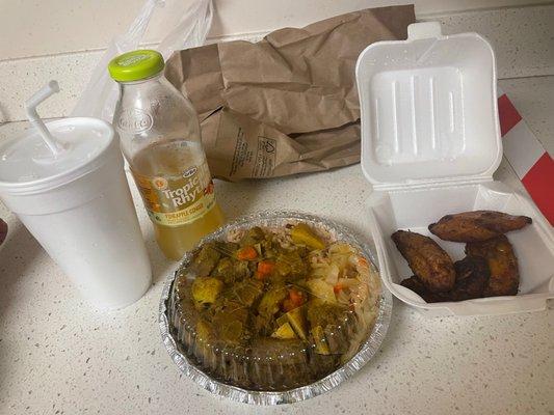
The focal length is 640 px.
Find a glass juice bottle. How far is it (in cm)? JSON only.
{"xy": [164, 151], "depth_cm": 51.1}
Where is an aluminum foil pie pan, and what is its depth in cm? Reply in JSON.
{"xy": [262, 395], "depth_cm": 42.4}
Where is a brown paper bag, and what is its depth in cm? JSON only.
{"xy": [284, 94], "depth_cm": 59.6}
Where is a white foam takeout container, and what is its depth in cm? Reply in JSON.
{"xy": [441, 159], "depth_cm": 55.7}
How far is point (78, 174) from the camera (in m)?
0.417
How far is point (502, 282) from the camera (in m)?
0.476
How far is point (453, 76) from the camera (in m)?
0.551
